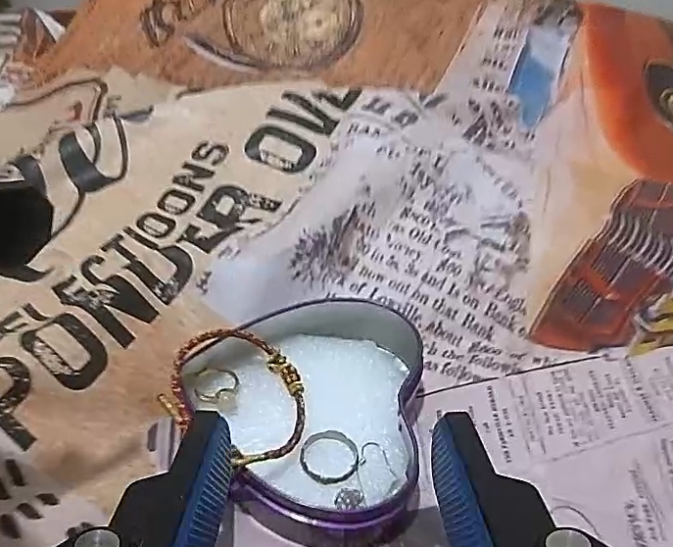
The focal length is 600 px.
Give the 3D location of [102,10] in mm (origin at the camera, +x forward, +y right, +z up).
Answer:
(568, -248, 281)

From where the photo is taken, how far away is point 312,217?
0.301 meters

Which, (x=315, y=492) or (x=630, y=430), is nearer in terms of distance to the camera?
(x=315, y=492)

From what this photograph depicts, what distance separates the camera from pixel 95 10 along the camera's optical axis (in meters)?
0.572

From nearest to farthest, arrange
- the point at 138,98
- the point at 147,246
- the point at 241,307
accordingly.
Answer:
1. the point at 241,307
2. the point at 147,246
3. the point at 138,98

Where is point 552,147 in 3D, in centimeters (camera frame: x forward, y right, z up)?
(47.2, 17.9, 10.4)

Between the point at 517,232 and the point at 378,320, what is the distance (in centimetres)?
10.6

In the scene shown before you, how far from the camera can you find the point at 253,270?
28.4 cm

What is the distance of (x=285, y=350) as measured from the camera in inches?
10.26

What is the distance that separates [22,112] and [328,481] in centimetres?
48.1

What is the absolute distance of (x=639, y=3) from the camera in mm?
1159

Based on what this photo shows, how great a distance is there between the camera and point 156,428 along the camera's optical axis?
245 mm

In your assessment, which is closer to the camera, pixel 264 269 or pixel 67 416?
pixel 67 416

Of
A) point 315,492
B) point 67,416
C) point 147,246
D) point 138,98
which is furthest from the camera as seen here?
point 138,98

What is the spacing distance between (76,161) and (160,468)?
0.208m

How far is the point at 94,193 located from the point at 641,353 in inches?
12.33

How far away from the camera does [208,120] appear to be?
1.184ft

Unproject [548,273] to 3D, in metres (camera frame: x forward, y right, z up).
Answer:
(0.305, 0.111, 0.000)

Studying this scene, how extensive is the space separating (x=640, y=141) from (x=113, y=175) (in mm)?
439

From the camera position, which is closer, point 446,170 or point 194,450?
point 194,450

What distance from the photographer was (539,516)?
0.084m

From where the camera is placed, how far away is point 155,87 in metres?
0.469

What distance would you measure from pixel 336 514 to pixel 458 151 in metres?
0.232
